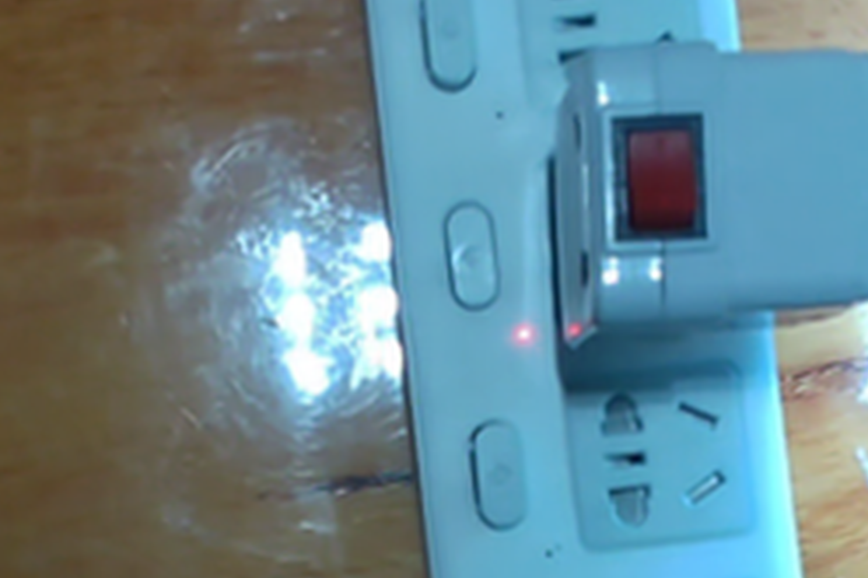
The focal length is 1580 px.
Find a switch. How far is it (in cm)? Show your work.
Location: (495, 453)
Edges: (497, 422), (497, 527)
Apparent size = 527 - 422 = 105 px
Actual size ≈ 2.0 cm
Depth = focal length · actual size / apparent size = 1580 · 2.0 / 105 = 30.1 cm
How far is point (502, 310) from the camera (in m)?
0.30
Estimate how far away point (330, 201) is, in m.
0.33
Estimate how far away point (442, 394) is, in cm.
30.3
